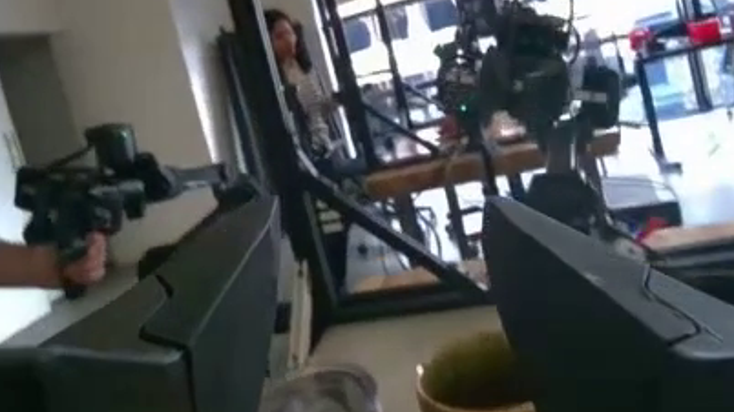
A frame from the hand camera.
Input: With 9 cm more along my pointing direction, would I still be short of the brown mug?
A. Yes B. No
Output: A.
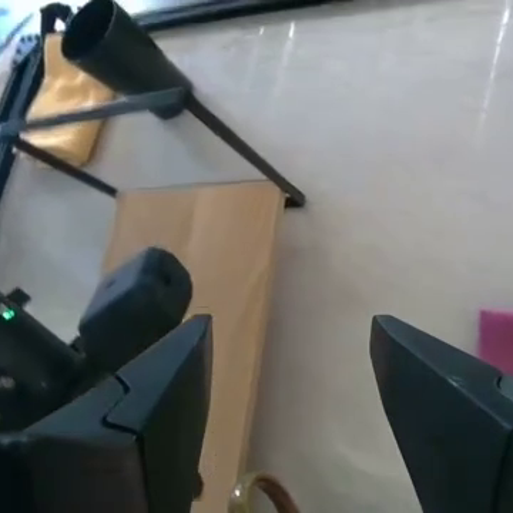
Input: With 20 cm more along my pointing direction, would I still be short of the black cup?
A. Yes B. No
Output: A.
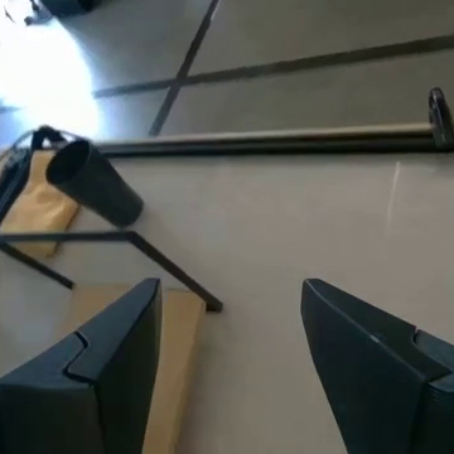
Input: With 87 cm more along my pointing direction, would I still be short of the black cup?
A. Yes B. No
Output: B.
